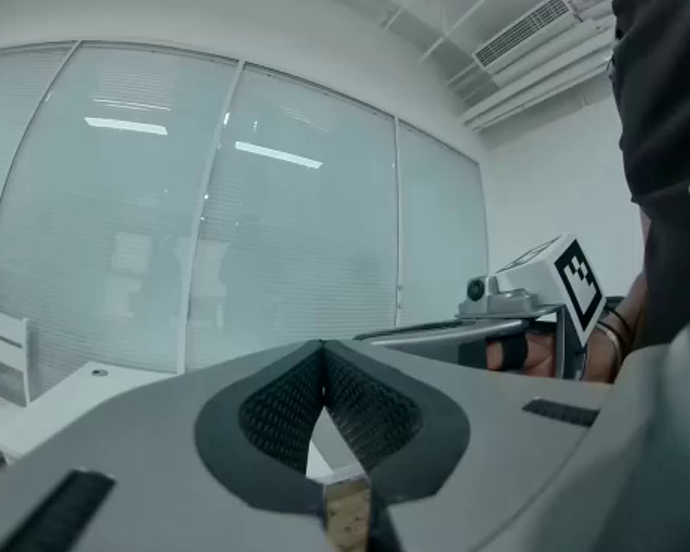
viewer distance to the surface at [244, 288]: 0.902 metres
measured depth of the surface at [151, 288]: 0.708 metres
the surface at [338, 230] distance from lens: 1.102 metres
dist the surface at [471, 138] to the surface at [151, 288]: 2.616 metres
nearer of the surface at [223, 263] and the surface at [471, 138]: the surface at [223, 263]
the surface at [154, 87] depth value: 0.604 metres
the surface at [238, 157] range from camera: 0.854 metres
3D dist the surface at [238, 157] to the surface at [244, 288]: 0.599 metres
